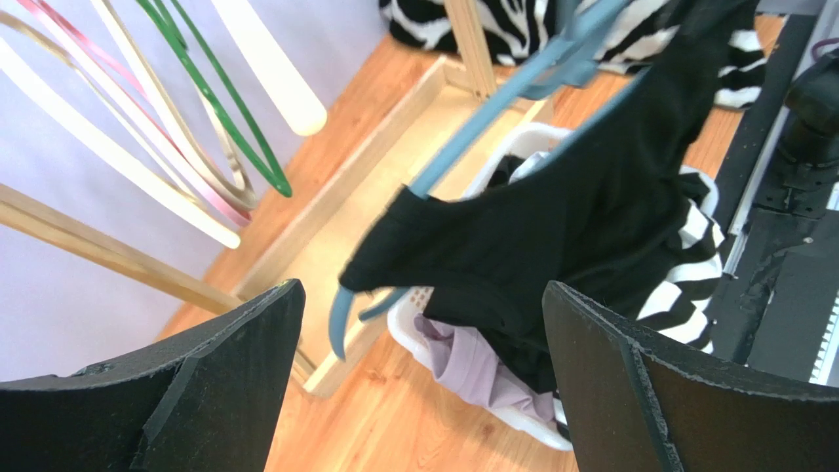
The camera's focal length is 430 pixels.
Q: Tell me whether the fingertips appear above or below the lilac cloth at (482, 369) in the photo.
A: Above
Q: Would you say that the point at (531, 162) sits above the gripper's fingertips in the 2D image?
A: Yes
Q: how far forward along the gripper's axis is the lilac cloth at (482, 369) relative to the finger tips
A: About 3.7 inches
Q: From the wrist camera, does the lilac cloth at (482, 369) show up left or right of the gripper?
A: Right
